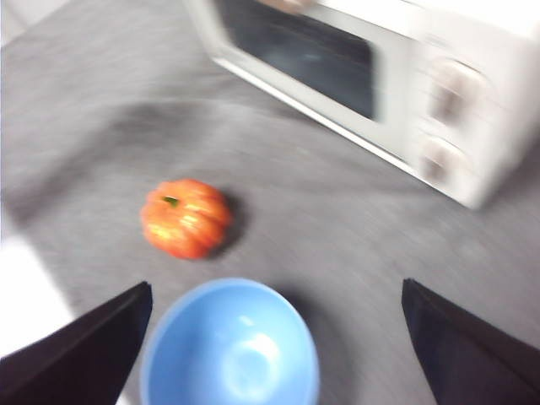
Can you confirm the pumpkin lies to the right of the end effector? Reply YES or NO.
NO
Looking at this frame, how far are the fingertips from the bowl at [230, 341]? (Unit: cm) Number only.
25.1
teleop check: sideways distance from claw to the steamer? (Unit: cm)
right by 6.7
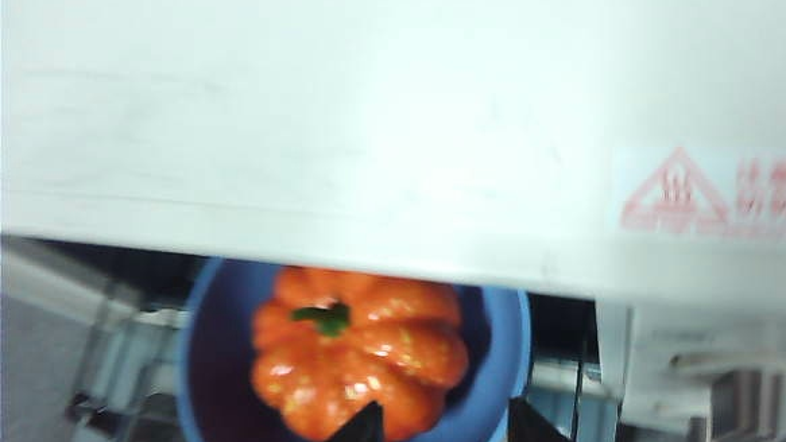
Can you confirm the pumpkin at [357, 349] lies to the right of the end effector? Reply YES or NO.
NO
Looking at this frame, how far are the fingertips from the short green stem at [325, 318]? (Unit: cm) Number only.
10.0
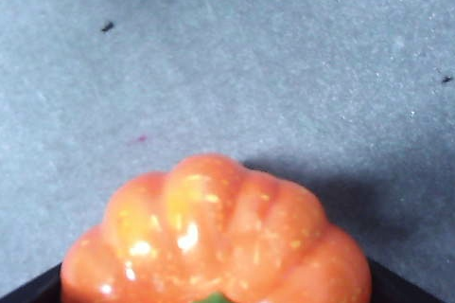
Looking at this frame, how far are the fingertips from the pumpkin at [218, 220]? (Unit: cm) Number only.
3.3
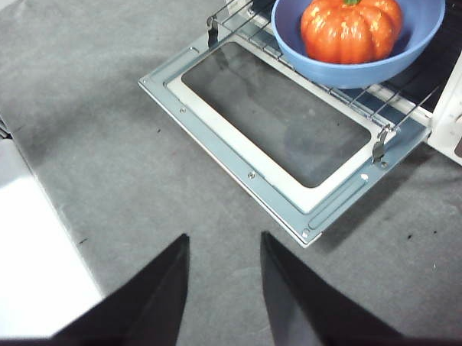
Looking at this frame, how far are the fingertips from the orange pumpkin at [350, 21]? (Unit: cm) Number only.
23.3
